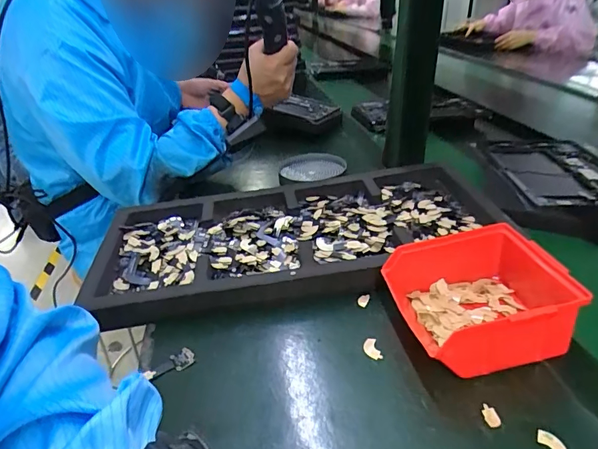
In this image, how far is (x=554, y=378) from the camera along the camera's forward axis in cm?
34.6

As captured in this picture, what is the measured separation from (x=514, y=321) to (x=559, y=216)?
309 mm

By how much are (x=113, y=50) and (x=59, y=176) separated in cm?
24.2

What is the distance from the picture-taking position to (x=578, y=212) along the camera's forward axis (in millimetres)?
551

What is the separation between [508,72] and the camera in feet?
4.596

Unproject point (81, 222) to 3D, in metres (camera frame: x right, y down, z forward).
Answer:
(-0.399, -0.004, 0.782)

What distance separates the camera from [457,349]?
1.086 feet

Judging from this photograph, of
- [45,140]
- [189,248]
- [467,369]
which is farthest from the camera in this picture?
[45,140]

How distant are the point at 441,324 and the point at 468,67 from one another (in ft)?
4.213

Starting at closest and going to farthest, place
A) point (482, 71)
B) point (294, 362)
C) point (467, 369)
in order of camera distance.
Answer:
point (467, 369) < point (294, 362) < point (482, 71)

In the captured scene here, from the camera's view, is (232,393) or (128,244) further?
(128,244)

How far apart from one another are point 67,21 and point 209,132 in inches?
9.47

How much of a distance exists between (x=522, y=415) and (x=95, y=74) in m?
0.655

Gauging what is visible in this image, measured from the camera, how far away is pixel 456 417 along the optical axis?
327 mm

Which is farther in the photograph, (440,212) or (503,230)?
(440,212)

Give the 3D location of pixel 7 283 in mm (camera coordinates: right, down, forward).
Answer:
(-208, 42, 303)

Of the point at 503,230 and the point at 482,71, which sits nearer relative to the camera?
the point at 503,230

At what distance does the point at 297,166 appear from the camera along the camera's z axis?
74.5 centimetres

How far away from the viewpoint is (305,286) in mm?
441

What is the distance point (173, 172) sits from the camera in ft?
2.138

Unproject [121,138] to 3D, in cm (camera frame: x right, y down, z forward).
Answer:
(-26.0, -12.6, 62.4)

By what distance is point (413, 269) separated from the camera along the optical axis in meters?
0.424

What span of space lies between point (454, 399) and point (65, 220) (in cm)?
72.7
